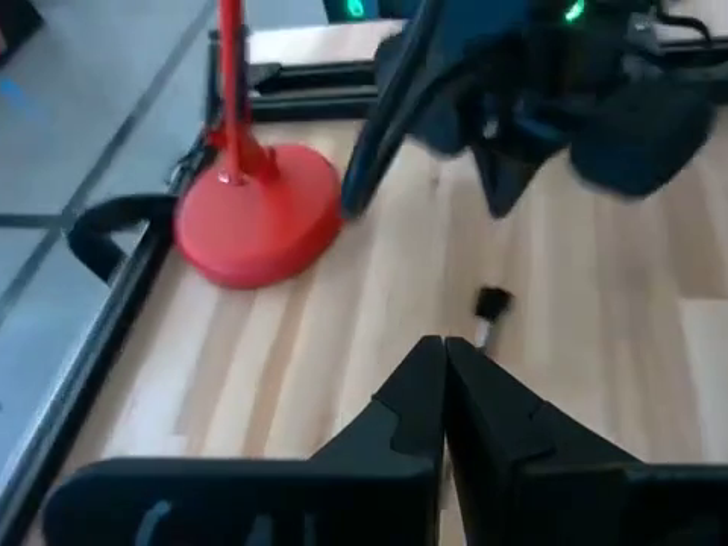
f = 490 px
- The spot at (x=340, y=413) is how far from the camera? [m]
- About 0.323 meters.
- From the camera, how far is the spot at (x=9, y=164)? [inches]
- About 92.6 inches.
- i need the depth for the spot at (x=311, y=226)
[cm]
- About 39.2 centimeters.
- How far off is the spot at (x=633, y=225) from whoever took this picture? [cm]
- About 35.1 centimeters.
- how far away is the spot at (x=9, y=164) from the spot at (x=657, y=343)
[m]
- About 2.772 meters.
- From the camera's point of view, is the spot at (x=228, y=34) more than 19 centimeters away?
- Yes.
